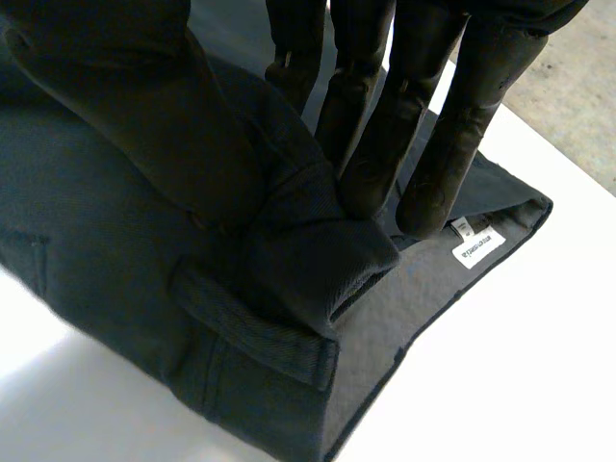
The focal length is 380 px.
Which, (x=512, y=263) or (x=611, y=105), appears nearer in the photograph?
(x=512, y=263)

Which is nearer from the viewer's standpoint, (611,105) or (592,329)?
(592,329)

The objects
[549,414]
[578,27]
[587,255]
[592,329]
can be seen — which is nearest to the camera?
[549,414]

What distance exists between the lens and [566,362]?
248 mm

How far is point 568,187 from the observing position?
486 millimetres

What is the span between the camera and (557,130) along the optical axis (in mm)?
586

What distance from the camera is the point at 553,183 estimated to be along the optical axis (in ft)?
1.539

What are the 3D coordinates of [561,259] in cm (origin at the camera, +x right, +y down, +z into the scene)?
(23.2, 2.8, 33.9)

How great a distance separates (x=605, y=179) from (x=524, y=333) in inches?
18.60

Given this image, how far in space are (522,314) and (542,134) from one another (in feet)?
1.514

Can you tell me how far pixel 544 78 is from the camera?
1.881 feet

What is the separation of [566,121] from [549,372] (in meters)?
0.493

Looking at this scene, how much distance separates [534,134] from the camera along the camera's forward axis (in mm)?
586

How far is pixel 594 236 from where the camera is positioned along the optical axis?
413 mm

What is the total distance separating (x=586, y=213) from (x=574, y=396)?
308 mm

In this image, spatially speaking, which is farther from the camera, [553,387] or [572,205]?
[572,205]

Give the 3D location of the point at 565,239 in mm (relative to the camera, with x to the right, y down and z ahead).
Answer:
(257, 11, 370)

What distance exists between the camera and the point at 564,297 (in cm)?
29.8

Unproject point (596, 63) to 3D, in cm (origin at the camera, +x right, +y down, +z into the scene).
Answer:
(41.2, -23.3, 53.0)

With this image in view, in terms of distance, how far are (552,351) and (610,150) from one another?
46.5 centimetres

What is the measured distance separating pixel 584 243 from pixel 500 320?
221 millimetres

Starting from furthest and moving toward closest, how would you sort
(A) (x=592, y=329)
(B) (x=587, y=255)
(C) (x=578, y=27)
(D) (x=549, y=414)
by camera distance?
(C) (x=578, y=27) > (B) (x=587, y=255) > (A) (x=592, y=329) > (D) (x=549, y=414)

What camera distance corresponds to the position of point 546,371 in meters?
0.234
